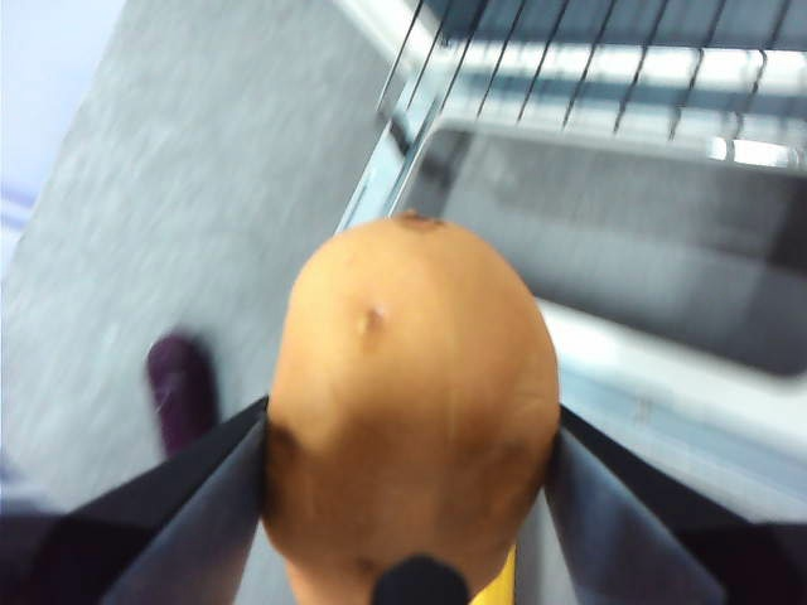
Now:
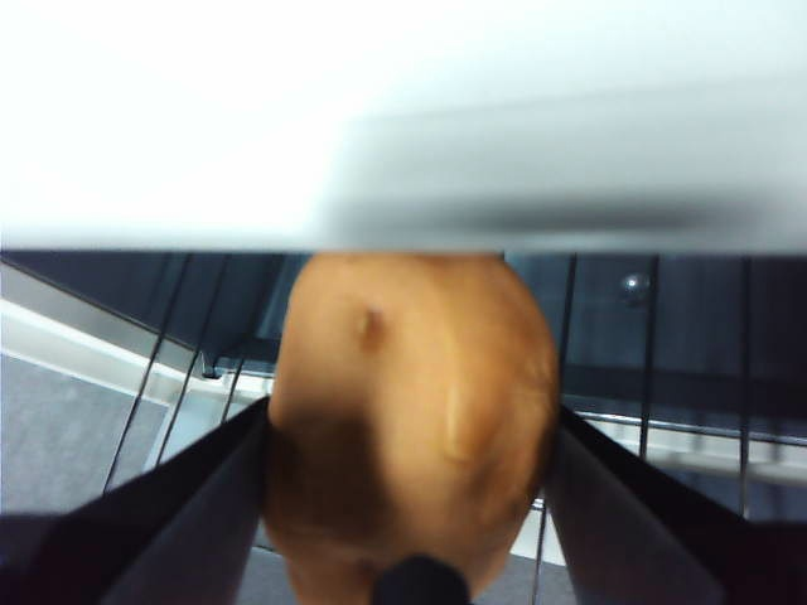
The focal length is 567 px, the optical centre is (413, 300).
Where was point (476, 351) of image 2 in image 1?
moved
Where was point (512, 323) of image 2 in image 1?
moved
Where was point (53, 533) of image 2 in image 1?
on the gripper
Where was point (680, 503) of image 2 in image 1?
on the gripper
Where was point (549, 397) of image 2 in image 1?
on the gripper
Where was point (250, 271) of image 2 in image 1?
out of view
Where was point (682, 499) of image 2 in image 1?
on the gripper
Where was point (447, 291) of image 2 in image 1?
moved
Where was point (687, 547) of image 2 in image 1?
on the gripper
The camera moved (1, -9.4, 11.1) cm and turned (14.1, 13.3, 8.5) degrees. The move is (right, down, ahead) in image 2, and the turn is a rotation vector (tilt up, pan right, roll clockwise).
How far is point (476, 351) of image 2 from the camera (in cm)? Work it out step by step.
Match in image 1: it moved, so can't triangulate
Depth by eye: about 9.7 cm
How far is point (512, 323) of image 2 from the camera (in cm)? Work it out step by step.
Match in image 1: it moved, so can't triangulate
Depth by eye: about 10.2 cm
